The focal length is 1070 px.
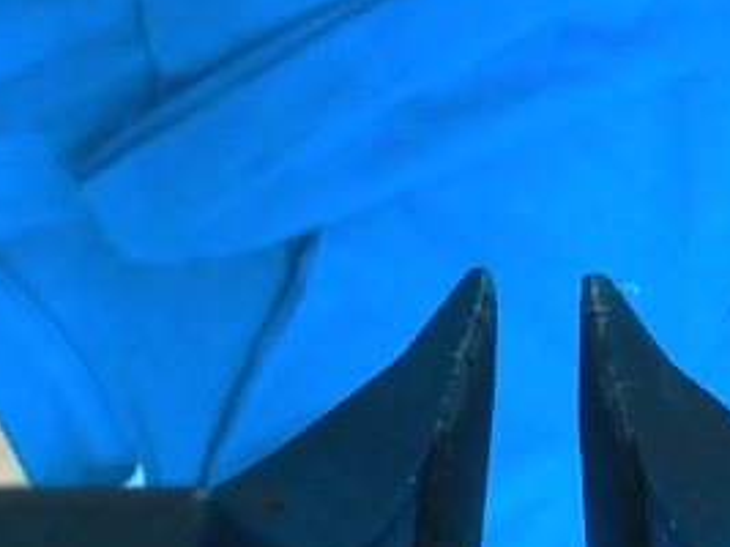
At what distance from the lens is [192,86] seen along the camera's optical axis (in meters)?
0.23

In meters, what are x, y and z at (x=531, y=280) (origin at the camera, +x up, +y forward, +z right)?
(-0.002, 0.274, 0.043)

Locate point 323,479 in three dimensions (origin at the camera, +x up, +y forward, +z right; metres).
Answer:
(-0.015, 0.084, -0.003)

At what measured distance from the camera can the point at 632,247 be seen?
27.6cm

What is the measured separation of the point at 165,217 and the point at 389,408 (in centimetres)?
14.4

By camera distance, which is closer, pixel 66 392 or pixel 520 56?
pixel 520 56

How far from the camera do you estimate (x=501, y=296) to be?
27.4 cm

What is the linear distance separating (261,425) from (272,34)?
10.1cm

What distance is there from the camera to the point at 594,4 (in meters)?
0.23

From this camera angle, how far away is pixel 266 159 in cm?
23.4

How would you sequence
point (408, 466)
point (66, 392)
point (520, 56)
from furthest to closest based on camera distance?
point (66, 392) → point (520, 56) → point (408, 466)

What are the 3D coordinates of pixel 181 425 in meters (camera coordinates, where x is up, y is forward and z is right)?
(-0.036, 0.275, -0.043)

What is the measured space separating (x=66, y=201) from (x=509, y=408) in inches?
4.93

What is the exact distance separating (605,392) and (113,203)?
151mm

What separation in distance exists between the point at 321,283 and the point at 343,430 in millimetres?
167

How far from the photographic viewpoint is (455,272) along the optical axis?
26.8 centimetres

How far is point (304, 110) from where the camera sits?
233mm

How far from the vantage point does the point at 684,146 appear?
264 millimetres

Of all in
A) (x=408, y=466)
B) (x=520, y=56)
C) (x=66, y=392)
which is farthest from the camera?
(x=66, y=392)

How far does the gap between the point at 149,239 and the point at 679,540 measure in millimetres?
185

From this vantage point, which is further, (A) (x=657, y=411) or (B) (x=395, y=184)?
(B) (x=395, y=184)

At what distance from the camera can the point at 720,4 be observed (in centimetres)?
23.1
